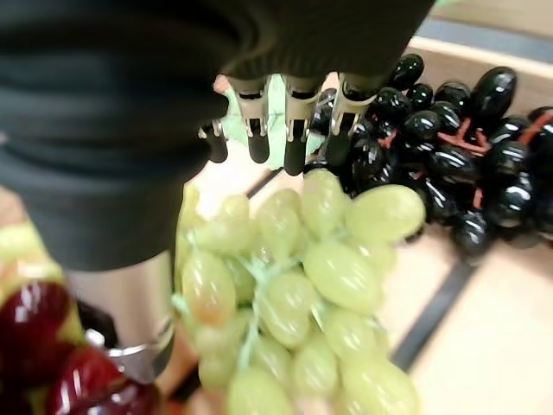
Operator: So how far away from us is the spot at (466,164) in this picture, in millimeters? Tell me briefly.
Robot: The spot at (466,164) sits 159 mm from the camera.
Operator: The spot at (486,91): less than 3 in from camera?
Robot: No
